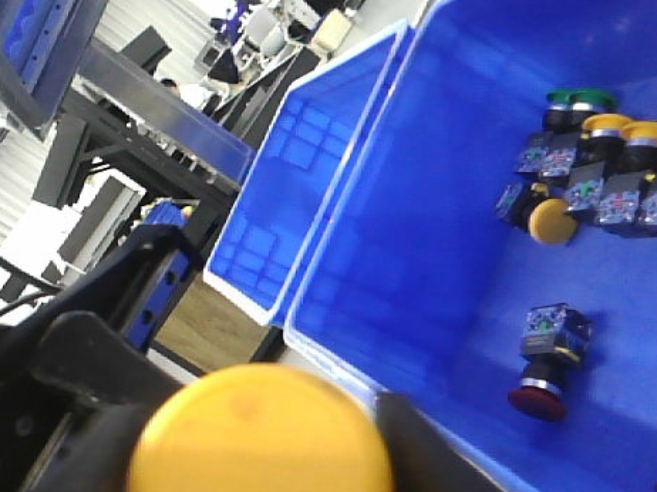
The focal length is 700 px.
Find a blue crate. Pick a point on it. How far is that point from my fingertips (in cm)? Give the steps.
Where the fingertips would meet: at (259, 450), depth ≈ 11.7 cm
Blue crate: at (266, 245), depth ≈ 107.4 cm
Forward = object depth - fingertip depth = 107.4 - 11.7 = 95.7 cm
Right of the fingertips ≈ 3.6 cm
Down from the fingertips ≈ -5.2 cm
Total distance = √(forward² + right² + down²) = √(95.7² + 3.6² + (-5.2)²) = 95.9 cm
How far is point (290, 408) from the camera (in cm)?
10.3
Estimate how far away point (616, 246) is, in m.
0.517
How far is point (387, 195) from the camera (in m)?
0.610
